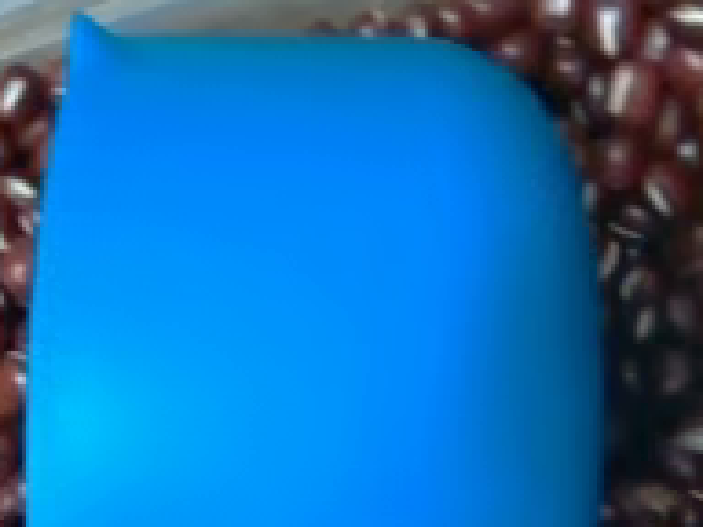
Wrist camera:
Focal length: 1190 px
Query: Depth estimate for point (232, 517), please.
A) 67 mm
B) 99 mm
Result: B) 99 mm
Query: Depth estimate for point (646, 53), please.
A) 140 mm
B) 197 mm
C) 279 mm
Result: A) 140 mm
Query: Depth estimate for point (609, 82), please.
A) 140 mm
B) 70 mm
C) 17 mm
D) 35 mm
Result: A) 140 mm
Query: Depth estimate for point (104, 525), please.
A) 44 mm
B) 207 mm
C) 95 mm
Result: C) 95 mm
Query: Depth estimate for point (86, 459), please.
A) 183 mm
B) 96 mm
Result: B) 96 mm
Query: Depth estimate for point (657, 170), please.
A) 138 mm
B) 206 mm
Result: A) 138 mm
